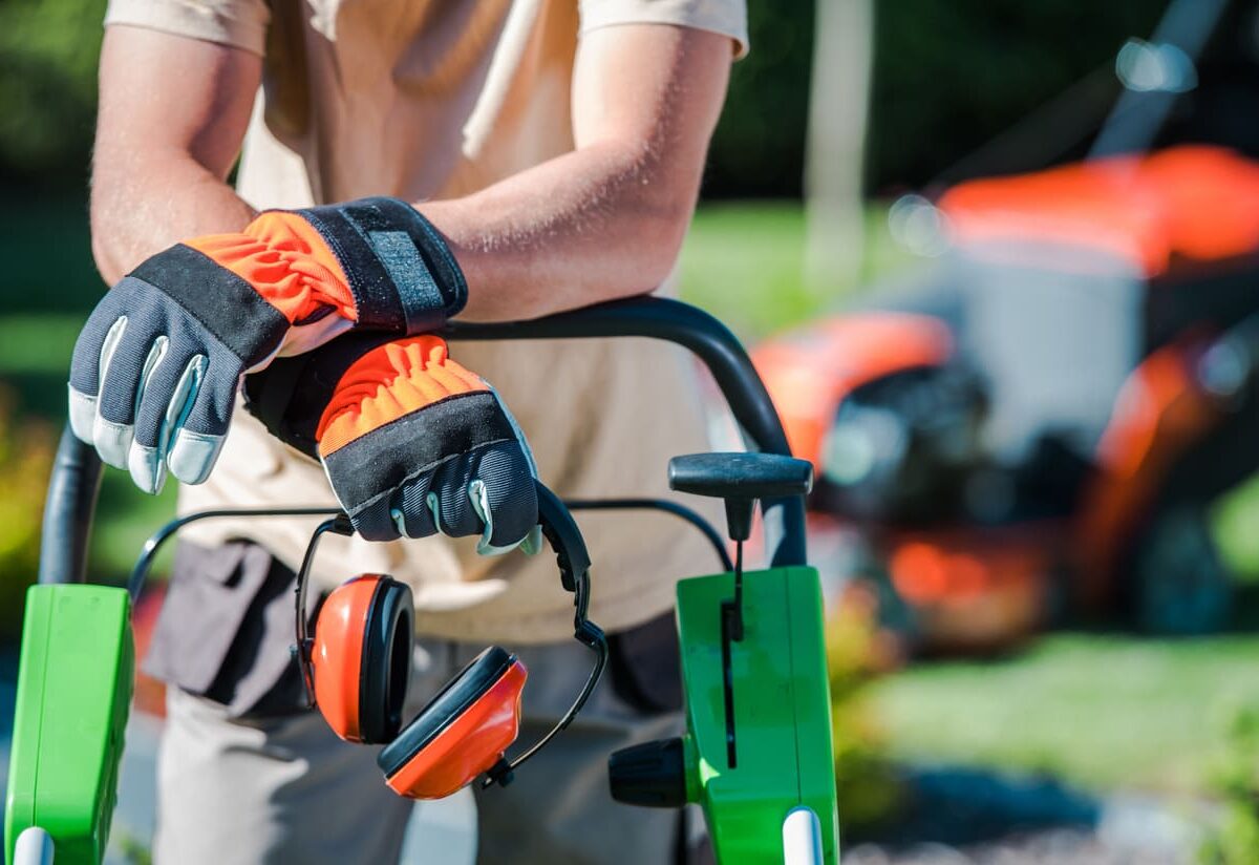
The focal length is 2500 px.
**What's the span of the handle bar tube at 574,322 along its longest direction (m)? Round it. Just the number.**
0.5

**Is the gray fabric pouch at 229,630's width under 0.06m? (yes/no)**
No.

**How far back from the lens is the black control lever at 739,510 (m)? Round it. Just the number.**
1.5

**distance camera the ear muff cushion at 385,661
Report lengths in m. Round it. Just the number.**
1.5

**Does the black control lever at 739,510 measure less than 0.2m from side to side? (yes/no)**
Yes.

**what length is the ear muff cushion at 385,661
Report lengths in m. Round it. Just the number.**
0.1

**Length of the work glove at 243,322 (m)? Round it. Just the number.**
0.2

